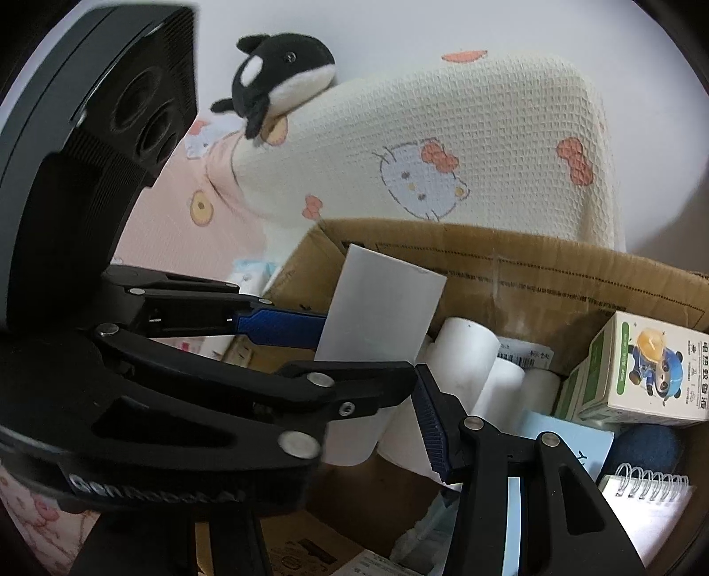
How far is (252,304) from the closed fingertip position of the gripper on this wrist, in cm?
6.7

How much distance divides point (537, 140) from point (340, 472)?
39.2 centimetres

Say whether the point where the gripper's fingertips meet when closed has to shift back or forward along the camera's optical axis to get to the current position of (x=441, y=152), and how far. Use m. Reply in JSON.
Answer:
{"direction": "forward", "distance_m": 0.130}

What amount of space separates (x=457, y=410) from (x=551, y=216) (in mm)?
289

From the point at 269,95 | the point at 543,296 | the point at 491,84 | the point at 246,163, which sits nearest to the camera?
the point at 543,296

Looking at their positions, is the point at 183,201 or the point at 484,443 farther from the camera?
the point at 183,201

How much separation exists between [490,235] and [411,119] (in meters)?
0.20

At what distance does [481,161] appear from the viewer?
247 millimetres

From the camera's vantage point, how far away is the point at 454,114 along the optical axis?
0.702 feet

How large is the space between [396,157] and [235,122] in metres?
0.35

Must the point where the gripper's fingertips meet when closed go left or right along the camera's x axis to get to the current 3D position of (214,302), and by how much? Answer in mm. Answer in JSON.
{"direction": "left", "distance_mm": 72}

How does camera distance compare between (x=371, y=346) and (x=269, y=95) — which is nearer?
(x=371, y=346)

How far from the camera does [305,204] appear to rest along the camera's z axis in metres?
0.41

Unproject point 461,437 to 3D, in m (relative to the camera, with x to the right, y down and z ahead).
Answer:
(0.031, 0.041, 0.070)

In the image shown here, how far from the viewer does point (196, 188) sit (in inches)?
17.32

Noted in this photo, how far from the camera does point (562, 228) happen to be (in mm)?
249

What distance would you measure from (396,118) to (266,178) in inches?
8.89

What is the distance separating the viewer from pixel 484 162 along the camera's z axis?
0.806 ft

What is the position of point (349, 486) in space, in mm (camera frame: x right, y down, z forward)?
(-7, 188, 228)

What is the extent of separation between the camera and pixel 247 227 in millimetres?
489

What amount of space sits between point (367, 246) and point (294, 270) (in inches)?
2.21

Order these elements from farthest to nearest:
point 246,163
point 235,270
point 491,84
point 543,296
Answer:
1. point 235,270
2. point 246,163
3. point 491,84
4. point 543,296

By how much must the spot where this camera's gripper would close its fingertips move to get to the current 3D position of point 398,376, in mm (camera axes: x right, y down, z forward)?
(14, -8, -33)

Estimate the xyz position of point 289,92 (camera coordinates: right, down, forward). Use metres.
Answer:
(-0.082, -0.250, 0.253)

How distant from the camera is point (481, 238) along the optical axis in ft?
0.43

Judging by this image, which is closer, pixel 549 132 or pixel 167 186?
pixel 549 132

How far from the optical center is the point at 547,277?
4.82 inches
